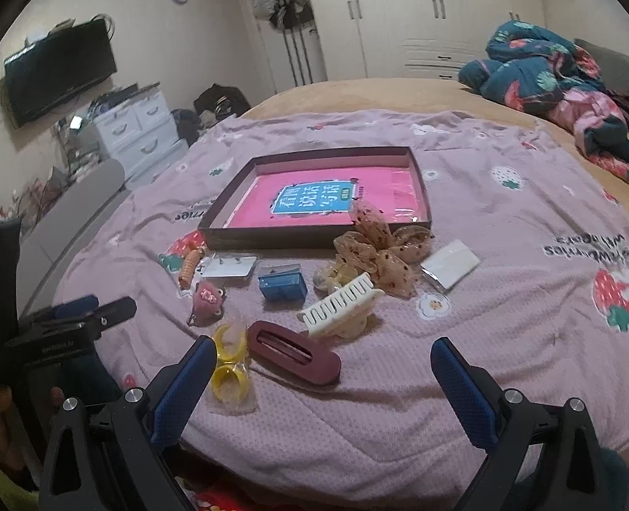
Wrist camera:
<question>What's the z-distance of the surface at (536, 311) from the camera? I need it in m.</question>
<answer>0.188 m</answer>
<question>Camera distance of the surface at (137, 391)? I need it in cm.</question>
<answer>6.4 cm</answer>
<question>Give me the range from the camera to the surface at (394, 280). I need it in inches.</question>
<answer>9.8 in</answer>
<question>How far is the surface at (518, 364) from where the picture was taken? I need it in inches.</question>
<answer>6.3 in</answer>
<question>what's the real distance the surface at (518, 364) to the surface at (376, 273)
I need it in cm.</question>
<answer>16.5 cm</answer>
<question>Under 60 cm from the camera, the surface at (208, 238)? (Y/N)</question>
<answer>Y</answer>
